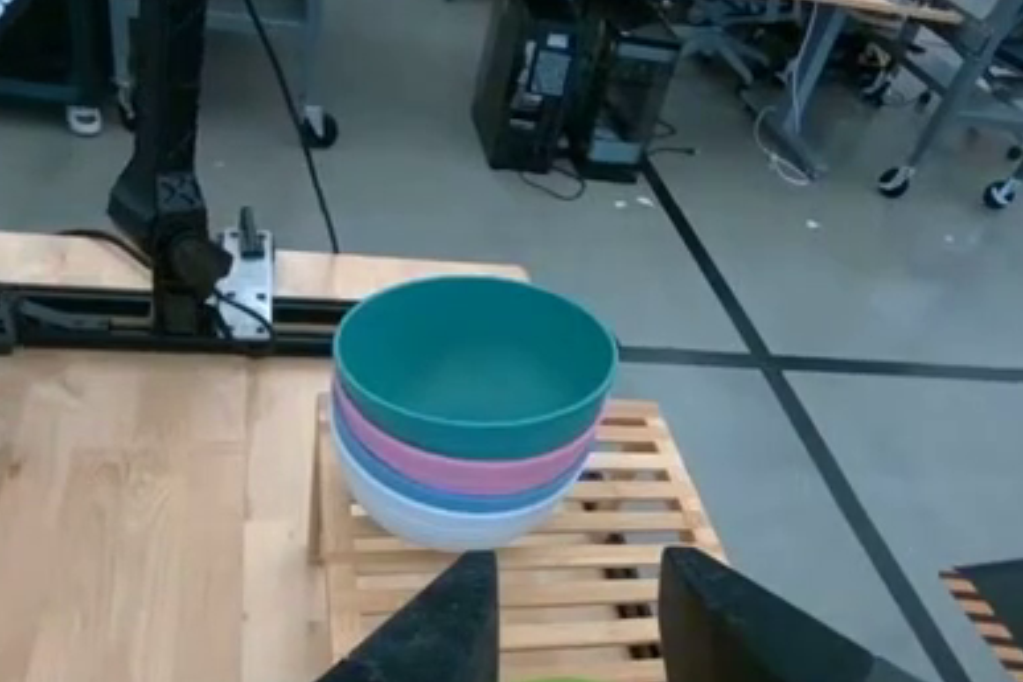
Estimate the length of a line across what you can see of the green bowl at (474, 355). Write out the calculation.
Real size: about 14.6 cm
Edge pixels: (339, 368), (614, 368)
Size in the image = 614 - 339 = 275 px
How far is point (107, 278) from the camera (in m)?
0.87
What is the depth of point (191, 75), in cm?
68.0
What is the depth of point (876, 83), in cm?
416.9
